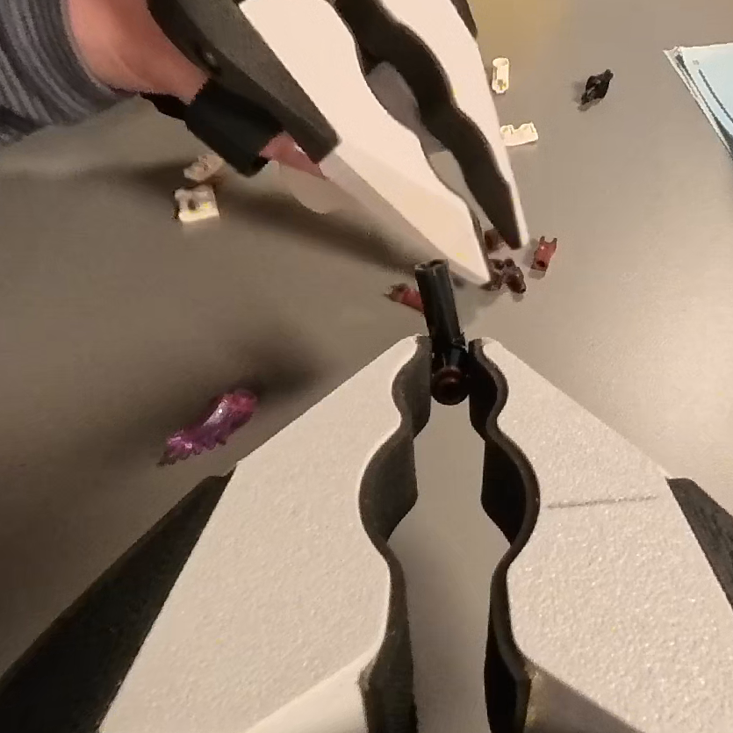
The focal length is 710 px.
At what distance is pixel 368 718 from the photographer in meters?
0.07

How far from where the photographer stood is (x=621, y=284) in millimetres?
233

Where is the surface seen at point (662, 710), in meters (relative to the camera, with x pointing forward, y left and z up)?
(0.062, -0.028, -0.033)

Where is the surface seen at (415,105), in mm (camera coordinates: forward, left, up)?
(235, -18, 83)

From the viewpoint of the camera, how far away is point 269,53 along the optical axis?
0.632 feet

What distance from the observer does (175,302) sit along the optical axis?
0.835ft

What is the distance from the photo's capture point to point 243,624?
7.6 centimetres

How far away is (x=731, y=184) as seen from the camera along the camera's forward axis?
0.26 metres

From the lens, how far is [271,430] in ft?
0.70

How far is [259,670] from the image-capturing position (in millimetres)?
71

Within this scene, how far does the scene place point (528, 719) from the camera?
0.223 feet
